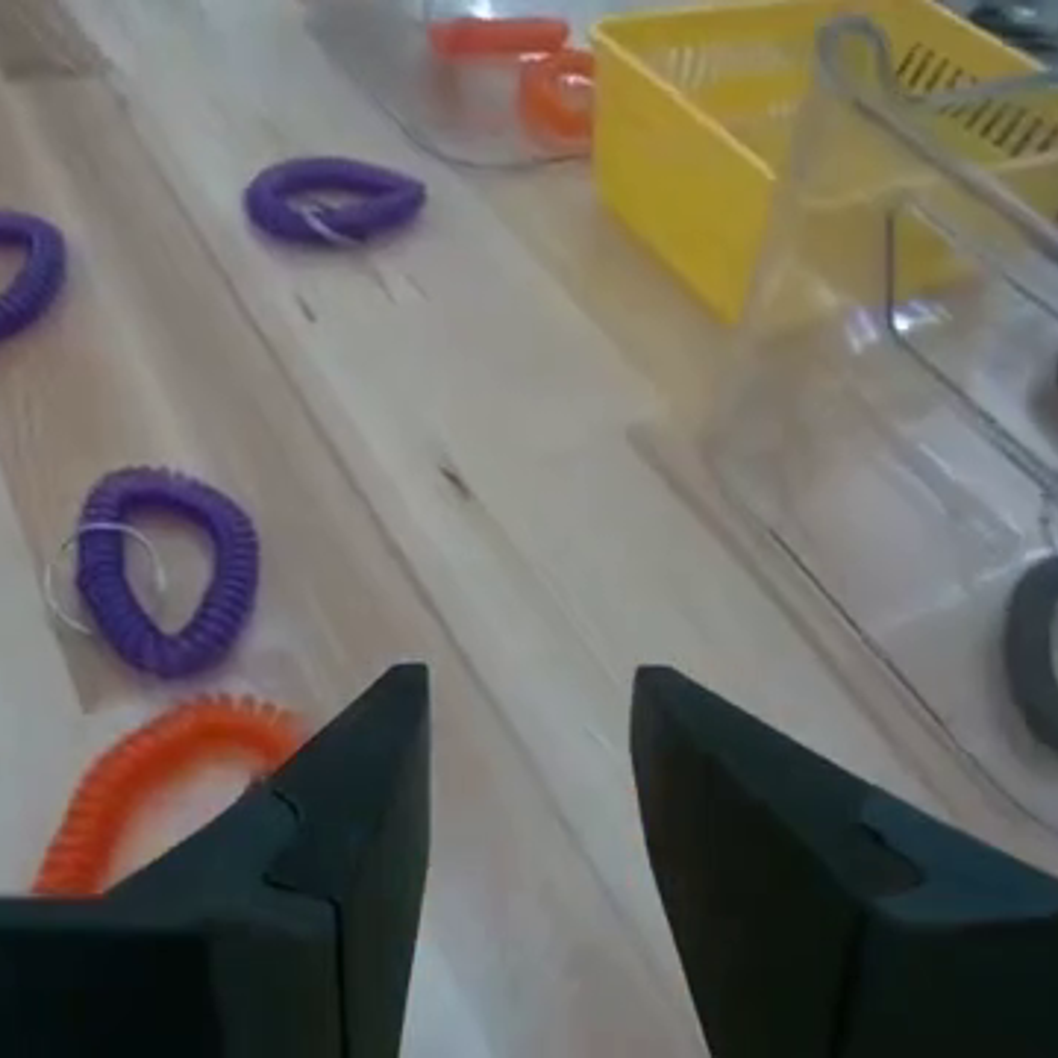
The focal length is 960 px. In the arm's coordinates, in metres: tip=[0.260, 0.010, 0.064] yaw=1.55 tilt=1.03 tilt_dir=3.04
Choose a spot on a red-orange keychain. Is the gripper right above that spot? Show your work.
Red-orange keychain: pixel (142, 783)
Where the gripper would land: (439, 914)
Gap right in the picture ≈ -0.056 m
Gap up in the picture ≈ 0.021 m
Picture right, in the arm's axes = (cos(yaw), sin(yaw)) = (cos(1.55), sin(1.55)) = (0.021, 1.000)
Picture up, in the arm's axes = (-sin(yaw), cos(yaw)) = (-1.000, 0.021)
Move = gap right × picture right + gap up × picture up = -0.056 × (0.021, 1.000) + 0.021 × (-1.000, 0.021) = (-0.022, -0.056) m
New position = tip + move = (0.260, 0.010) + (-0.022, -0.056) = (0.238, -0.046) m
Length of the move = √((-0.022)² + (-0.056)²) = 0.060 m
Lined up (within 0.02 m)? 0.060 ≥ 0.02, so no
